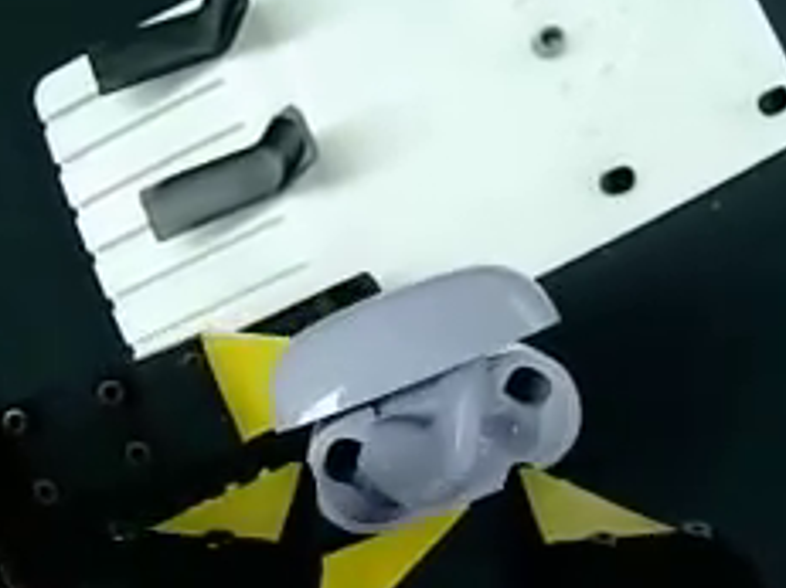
Question: Teleop here, how wide is the case so I can set the jaws?
A) 0.093 meters B) 0.042 meters
Answer: B)

Question: At what distance from the camera does the case appear?
A) 0.062 meters B) 0.103 meters
Answer: B)

